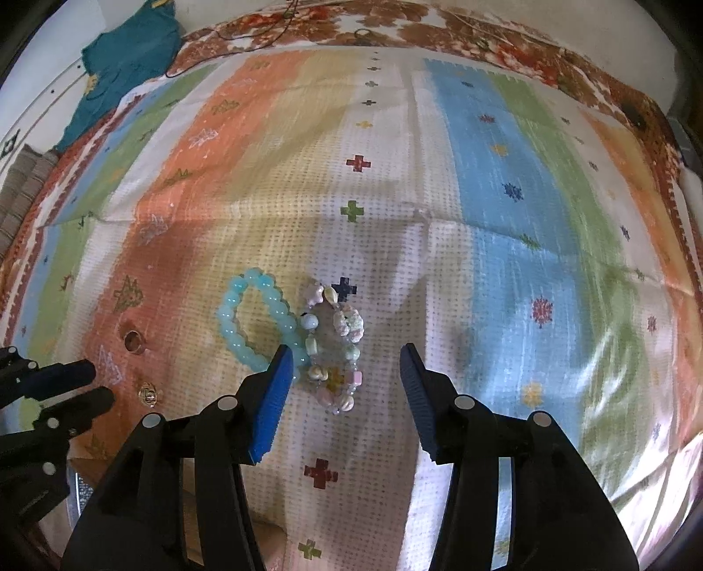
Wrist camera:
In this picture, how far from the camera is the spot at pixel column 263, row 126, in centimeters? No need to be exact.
Around 24 centimeters.

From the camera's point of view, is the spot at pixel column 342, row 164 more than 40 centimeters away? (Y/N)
N

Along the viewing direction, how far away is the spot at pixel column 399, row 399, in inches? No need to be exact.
6 inches, roughly.

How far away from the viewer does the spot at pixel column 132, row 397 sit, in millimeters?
Looks like 143 millimeters.

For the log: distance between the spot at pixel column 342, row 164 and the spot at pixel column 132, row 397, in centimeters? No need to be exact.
It comes to 26 centimeters.

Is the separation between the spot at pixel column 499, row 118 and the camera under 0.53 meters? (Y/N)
Y

